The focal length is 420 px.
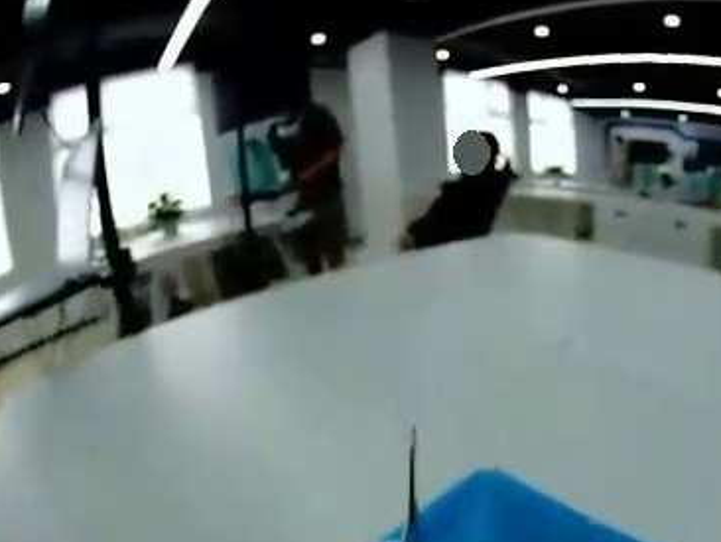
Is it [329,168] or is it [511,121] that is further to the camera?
[511,121]

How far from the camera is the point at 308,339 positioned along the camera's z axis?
47.4 centimetres

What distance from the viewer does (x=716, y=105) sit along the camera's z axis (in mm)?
3595

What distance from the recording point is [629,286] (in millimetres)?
561

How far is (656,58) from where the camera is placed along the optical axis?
331.8 centimetres

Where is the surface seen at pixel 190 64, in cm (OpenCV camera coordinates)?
(-182.9, -229.6, 383.0)

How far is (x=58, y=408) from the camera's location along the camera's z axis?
37.7 cm

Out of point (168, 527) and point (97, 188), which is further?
point (97, 188)

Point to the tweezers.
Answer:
(410, 493)

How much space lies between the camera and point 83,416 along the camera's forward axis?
1.156 ft

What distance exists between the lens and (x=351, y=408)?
31.9 cm

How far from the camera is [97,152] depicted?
1.929 feet

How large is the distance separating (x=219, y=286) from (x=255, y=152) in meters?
1.175

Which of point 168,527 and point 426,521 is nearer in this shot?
point 426,521

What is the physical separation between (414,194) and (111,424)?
3.995m

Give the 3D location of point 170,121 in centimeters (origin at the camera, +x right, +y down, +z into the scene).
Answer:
(-196.4, -163.7, 384.2)

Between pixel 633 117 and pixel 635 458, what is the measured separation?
6.039m

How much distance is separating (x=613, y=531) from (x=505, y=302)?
0.438 metres
